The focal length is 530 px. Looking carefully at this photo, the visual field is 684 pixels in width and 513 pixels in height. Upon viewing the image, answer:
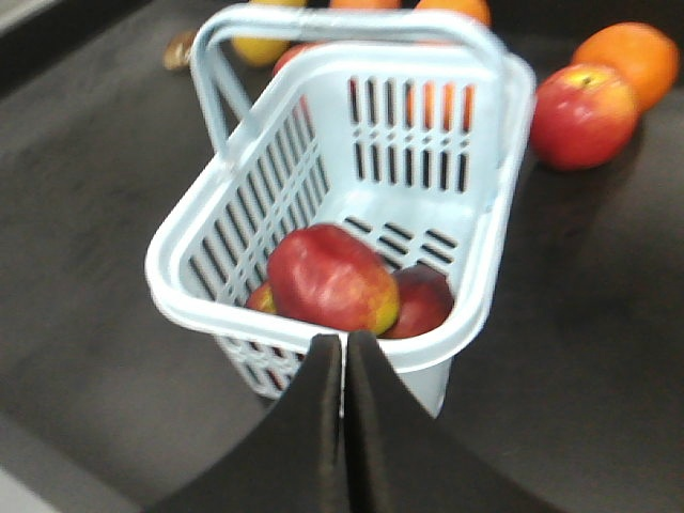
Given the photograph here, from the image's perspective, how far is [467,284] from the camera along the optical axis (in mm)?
274

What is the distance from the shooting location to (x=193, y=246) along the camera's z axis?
1.109ft

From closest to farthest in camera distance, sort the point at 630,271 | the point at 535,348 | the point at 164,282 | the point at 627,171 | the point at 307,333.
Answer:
the point at 307,333 → the point at 164,282 → the point at 535,348 → the point at 630,271 → the point at 627,171

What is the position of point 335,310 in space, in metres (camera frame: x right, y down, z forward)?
(-0.003, 0.036, 0.294)

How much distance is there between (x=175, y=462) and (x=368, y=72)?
1.112 feet

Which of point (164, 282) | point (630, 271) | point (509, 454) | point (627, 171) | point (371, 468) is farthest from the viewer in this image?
point (627, 171)

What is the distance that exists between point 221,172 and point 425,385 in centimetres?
19.5

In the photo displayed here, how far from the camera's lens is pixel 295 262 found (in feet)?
0.996

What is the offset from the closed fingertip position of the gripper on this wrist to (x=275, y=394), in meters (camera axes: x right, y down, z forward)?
(-0.049, 0.081, 0.273)

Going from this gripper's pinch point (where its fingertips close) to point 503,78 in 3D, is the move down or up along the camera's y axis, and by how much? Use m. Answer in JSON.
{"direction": "up", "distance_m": 0.115}

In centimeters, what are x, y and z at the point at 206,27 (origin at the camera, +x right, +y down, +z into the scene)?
(-7.2, -11.7, 28.4)

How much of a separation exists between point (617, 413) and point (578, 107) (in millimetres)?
248

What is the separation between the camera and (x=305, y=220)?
48.7 centimetres

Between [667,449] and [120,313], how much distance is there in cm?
44.1

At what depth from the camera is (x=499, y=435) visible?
37.1 centimetres

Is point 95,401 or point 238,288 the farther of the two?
point 95,401

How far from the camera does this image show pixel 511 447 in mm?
366

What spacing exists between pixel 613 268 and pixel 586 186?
10.0 centimetres

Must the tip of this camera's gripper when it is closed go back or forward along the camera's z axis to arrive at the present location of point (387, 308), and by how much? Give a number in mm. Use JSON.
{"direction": "forward", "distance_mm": 186}

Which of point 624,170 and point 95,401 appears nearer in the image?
point 95,401

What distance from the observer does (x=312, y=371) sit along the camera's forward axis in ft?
0.318

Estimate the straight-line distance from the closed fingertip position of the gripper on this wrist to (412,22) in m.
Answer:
0.193

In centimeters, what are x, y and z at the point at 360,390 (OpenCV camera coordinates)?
(0.3, 2.5, 9.1)

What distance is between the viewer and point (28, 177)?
636 millimetres

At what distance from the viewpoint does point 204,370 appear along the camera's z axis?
0.436 meters

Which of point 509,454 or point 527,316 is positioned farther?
point 527,316

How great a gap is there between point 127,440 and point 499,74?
14.18 inches
